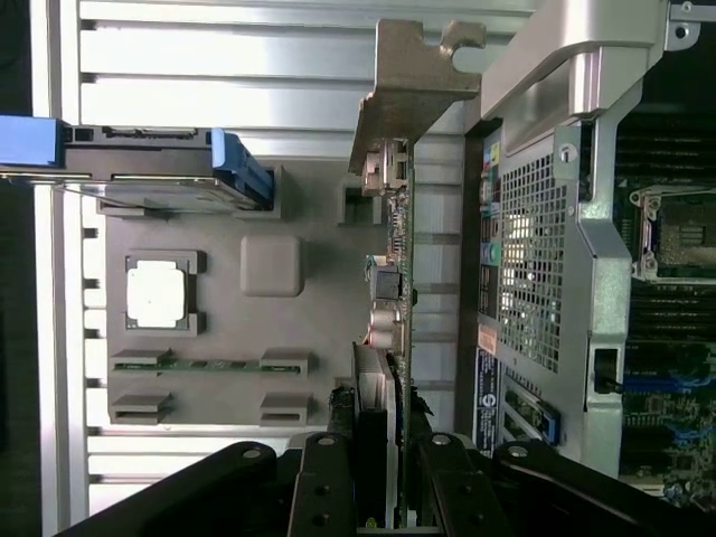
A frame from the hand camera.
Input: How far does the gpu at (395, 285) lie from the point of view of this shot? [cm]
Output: 14.6 cm
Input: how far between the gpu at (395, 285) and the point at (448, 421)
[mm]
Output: 247 mm
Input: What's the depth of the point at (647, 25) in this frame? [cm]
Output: 18.0 cm
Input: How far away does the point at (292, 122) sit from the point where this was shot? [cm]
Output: 34.4 cm
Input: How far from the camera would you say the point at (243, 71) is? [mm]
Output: 341 mm
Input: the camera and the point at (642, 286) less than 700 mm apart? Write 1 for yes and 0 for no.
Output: 1
